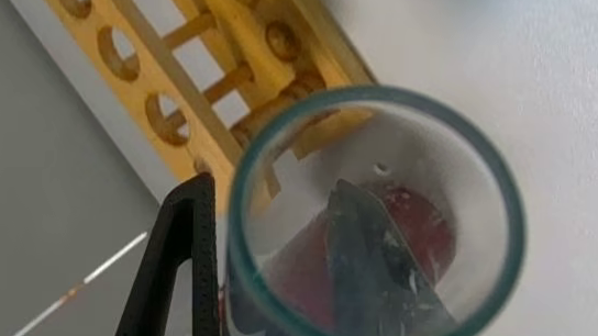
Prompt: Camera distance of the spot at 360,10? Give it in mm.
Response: 299 mm.

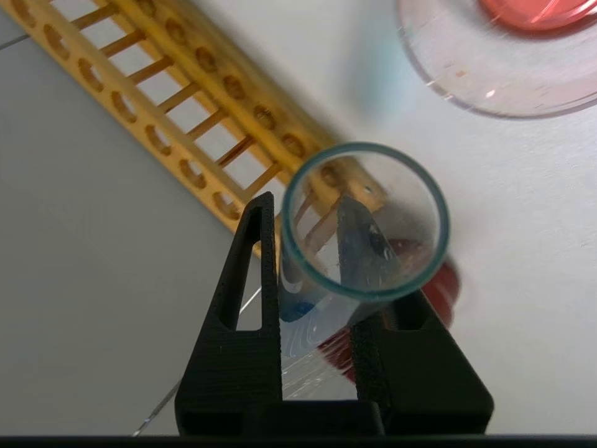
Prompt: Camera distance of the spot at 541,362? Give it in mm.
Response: 314 mm.

